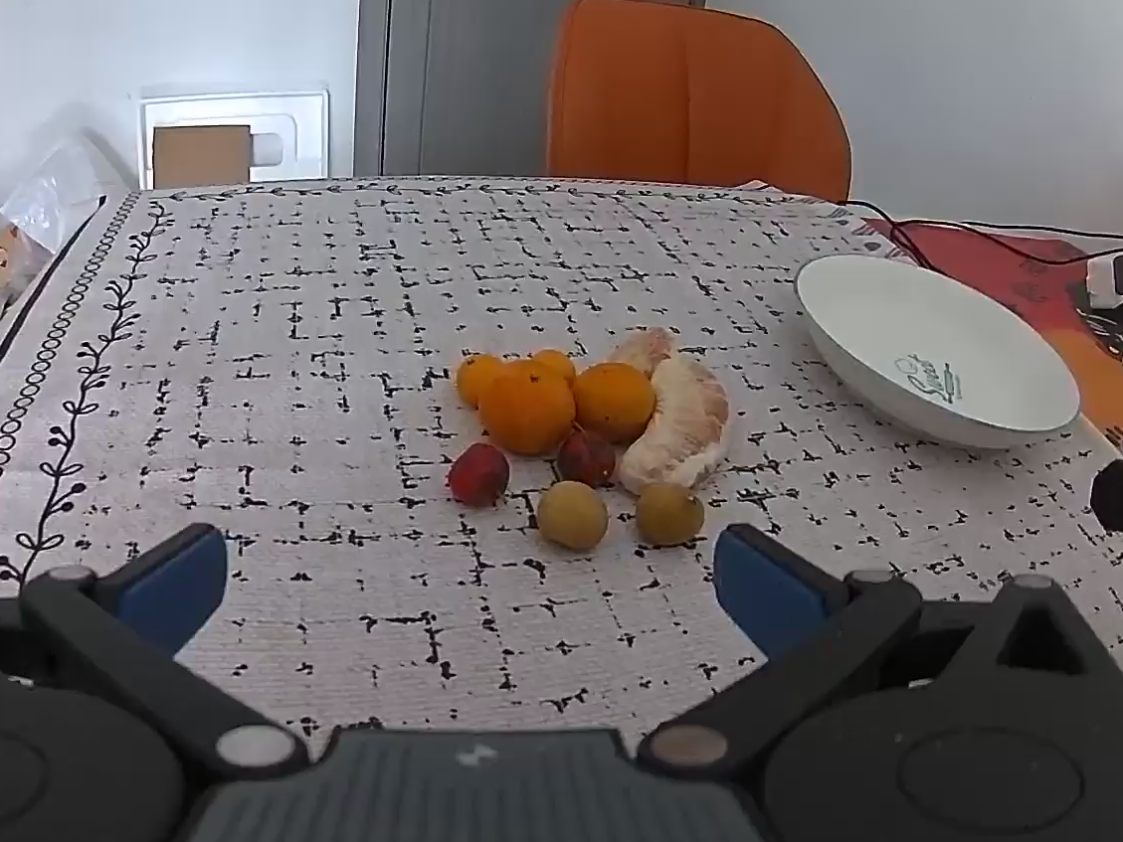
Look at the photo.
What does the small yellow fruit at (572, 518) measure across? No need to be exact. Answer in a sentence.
The real-world width of the small yellow fruit at (572, 518) is close to 1 in.
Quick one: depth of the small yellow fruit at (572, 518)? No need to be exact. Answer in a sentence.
The camera's distance to the small yellow fruit at (572, 518) comes out to 11 in.
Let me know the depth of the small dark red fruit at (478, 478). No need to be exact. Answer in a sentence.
Looking through the camera, the small dark red fruit at (478, 478) is about 11 in away.
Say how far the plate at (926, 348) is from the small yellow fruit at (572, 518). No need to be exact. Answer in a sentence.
In the real scene, the plate at (926, 348) and the small yellow fruit at (572, 518) are separated by 13 in, point to point.
